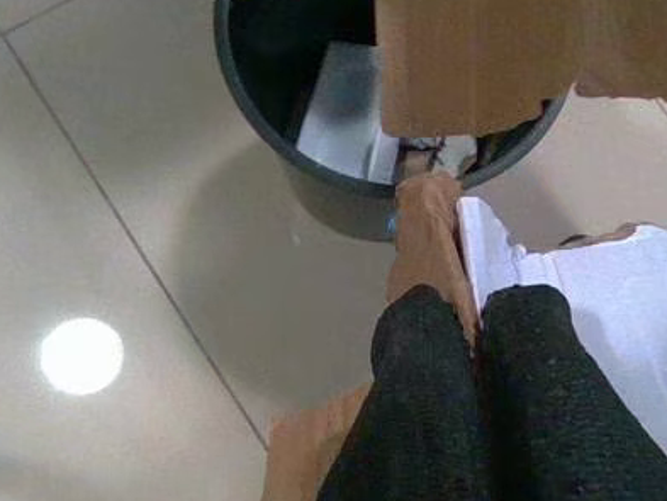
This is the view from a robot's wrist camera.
Question: From the camera's viewpoint, is the point at (579, 192) closer in than the point at (571, 357)? Reply YES or NO.
Answer: NO

Question: Which is further off, the point at (107, 449) or the point at (481, 326)?
Answer: point at (107, 449)

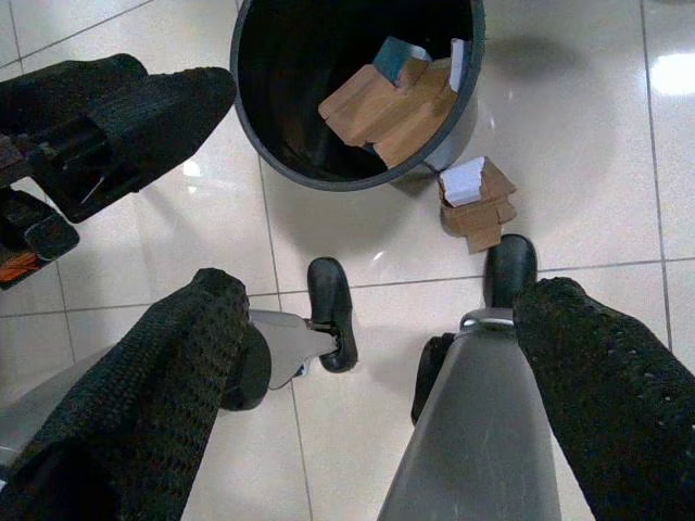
Question: From the camera's viewpoint, is the point at (602, 173) closer in than the point at (332, 426)? Reply YES or NO.
Answer: YES

Question: Which is further off, the point at (258, 56) or the point at (501, 110)?
Answer: point at (501, 110)

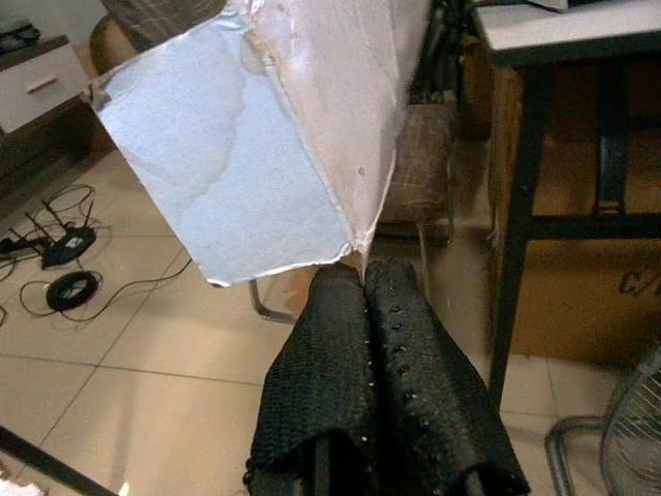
Question: From the camera's viewpoint, is the point at (427, 168) closer in than the point at (432, 367)? Reply YES or NO.
Answer: NO

Question: Which is further off, the point at (280, 152) or the point at (162, 378)?
Answer: point at (162, 378)

